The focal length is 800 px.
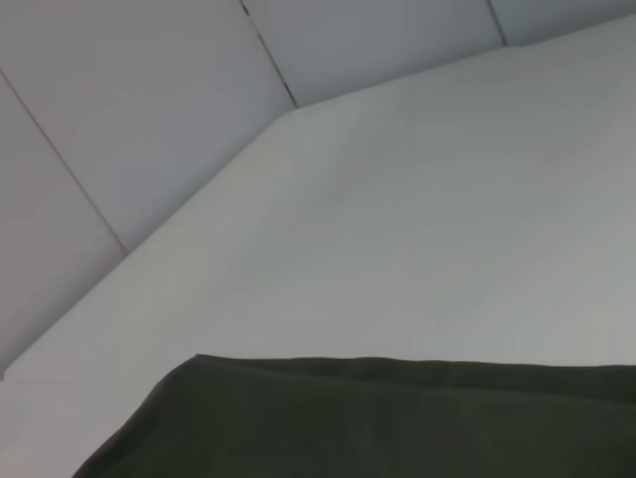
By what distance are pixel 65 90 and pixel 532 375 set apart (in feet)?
2.346

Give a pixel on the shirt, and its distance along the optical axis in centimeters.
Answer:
(411, 452), 43.9 centimeters

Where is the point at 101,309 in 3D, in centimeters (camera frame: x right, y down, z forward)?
(-23.6, 7.6, 88.5)

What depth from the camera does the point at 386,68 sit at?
109.1cm

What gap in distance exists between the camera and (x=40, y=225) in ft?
3.067

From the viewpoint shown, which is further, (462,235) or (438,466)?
(462,235)

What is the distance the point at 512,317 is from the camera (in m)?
0.501

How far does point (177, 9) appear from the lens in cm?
109.0

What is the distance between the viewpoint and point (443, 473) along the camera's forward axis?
1.353ft

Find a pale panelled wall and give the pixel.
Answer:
(68, 69)

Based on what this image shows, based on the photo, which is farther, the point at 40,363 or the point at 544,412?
the point at 40,363

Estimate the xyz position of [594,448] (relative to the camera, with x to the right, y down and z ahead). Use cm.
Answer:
(13.0, 9.8, 37.7)

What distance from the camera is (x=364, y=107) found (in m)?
1.051

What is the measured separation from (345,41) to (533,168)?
51.1cm

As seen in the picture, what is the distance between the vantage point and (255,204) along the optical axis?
93.3 centimetres

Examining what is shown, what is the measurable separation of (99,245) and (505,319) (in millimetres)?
621

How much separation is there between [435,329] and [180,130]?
64.8 cm

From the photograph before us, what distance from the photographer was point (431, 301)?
0.563 m
